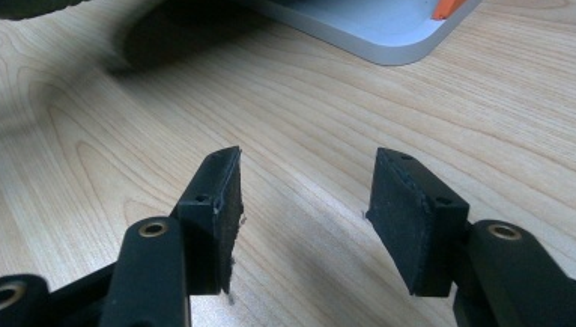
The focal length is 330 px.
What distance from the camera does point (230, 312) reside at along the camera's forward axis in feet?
0.393

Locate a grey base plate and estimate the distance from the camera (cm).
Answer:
(376,17), 18.0 cm

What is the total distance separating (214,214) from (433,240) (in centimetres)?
4.7

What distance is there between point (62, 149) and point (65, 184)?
0.027 metres

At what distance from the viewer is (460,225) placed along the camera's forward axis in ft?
0.231

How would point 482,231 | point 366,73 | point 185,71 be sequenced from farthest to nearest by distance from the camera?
point 185,71
point 366,73
point 482,231

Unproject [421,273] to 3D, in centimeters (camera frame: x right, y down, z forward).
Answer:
(3.0, 2.5, 7.5)

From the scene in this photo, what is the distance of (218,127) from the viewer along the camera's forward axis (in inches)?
6.68

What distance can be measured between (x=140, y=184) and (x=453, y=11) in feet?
0.587

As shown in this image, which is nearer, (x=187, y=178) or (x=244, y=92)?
(x=187, y=178)

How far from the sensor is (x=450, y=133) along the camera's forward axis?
0.145 metres

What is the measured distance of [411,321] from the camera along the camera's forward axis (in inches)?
4.32

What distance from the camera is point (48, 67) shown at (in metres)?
0.229

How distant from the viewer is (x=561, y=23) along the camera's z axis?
169mm

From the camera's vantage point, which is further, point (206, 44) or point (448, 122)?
point (206, 44)

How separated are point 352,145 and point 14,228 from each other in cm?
17.1

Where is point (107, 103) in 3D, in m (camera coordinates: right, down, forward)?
(-0.111, -0.037, 0.196)

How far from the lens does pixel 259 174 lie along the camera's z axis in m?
0.150
